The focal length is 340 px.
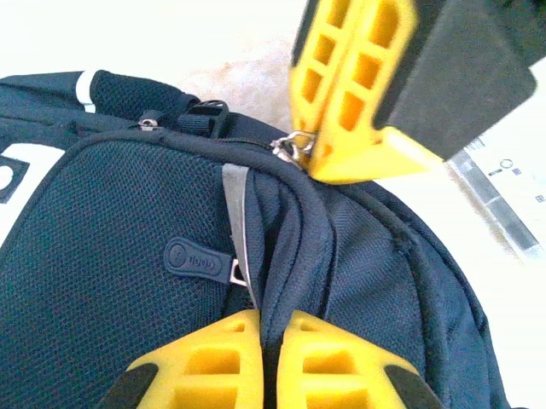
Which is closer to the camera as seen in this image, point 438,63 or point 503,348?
point 438,63

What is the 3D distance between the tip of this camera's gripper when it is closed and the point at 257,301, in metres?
0.009

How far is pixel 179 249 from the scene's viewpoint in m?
0.119

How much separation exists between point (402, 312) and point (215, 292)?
6.2 cm

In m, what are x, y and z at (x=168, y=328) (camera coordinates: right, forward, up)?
(-0.034, 0.115, -0.042)

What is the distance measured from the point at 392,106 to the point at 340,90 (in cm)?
2.0

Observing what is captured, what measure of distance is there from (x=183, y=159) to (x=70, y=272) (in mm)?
65

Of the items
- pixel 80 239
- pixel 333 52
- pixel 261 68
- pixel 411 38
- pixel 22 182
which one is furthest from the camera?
pixel 261 68

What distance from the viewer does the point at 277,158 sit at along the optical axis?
107mm

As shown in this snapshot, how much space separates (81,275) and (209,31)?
29.9 cm

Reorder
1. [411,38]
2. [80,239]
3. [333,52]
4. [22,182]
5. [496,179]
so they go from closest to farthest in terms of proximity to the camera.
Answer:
[411,38] < [333,52] < [80,239] < [22,182] < [496,179]

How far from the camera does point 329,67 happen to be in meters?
0.102

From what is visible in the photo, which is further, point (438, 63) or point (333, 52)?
point (333, 52)

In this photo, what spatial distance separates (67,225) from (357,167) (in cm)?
11.9

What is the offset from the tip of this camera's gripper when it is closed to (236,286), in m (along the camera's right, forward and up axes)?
(-0.011, 0.019, 0.008)

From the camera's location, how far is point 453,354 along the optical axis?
11.0 centimetres

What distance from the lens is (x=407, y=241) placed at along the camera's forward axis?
0.114 meters

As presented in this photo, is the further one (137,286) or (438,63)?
(137,286)

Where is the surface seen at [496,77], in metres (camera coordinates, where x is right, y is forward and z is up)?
(0.060, 0.087, 0.034)

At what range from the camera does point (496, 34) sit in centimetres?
7.7

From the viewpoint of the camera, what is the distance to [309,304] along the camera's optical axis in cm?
10.1

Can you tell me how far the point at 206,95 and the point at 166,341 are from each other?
24.7cm

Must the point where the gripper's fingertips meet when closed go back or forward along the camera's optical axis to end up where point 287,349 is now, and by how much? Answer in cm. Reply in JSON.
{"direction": "back", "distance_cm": 2.5}

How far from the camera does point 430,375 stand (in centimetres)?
10.2

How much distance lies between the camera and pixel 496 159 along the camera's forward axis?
227 millimetres

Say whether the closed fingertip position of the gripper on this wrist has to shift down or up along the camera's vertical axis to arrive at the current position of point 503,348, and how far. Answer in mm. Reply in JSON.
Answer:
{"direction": "down", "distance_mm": 49}

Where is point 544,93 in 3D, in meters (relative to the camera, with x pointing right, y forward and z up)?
(0.220, 0.263, 0.091)
